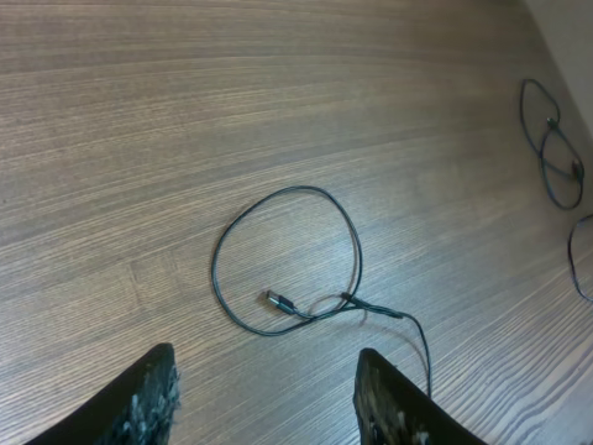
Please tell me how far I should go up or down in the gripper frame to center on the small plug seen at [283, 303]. down: 16.7 cm
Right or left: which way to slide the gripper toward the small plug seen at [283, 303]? right
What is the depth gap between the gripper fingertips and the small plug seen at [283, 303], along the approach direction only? about 24.3 cm
